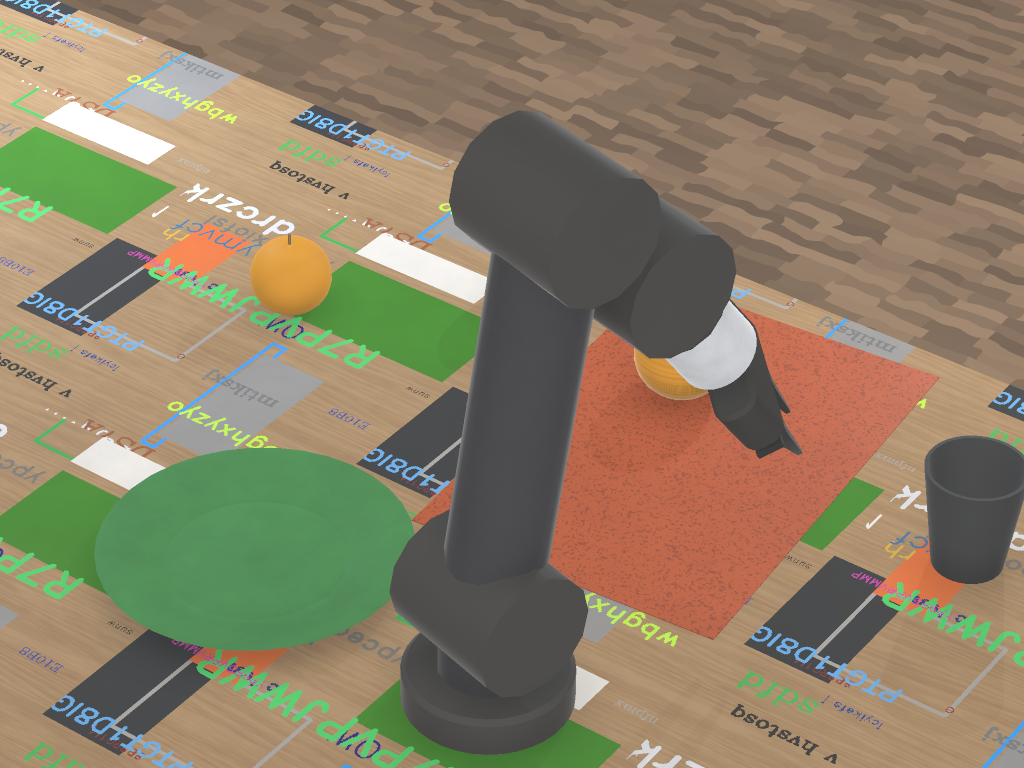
(1) The plate at pixel (252, 548) is how far from the camera? Tell me briefly.
Solution: Maybe 2.58 meters.
(2) The cup at pixel (972, 506) is how far from the camera? Tell me briefly.
Solution: Maybe 2.50 meters.
(3) Pixel (499, 614) is how far from the camera? Tell me briefly.
Solution: Maybe 2.32 meters.
(4) Pixel (710, 244) is how far from the camera? Tell me briefly.
Solution: Maybe 2.30 meters.
(5) Pixel (742, 595) is how far from the camera? Tell me briefly.
Solution: Maybe 2.55 meters.
(6) Pixel (313, 106) is how far from the camera? Tell me briefly.
Solution: Maybe 3.12 meters.
